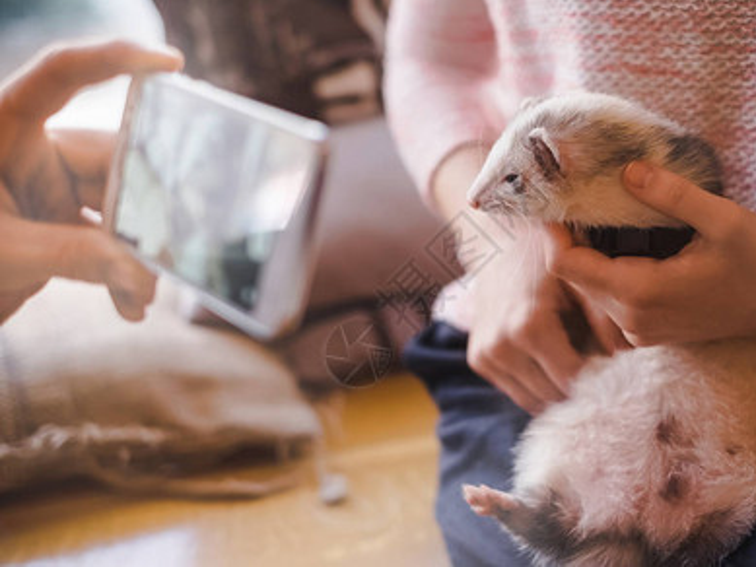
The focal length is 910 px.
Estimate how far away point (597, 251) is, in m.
0.38
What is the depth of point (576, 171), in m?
0.37
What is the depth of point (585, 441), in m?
0.42
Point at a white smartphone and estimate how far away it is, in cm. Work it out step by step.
Position in the image: (220, 197)
Edges: (144, 78), (296, 321)
Size in pixels = √((296 − 144)² + (321 − 78)²) = 287 px
Physical size ≈ 13.5 cm
Distance = focal length × physical size ÷ size in pixels = 910 × 13.5 ÷ 287 = 42.8 cm
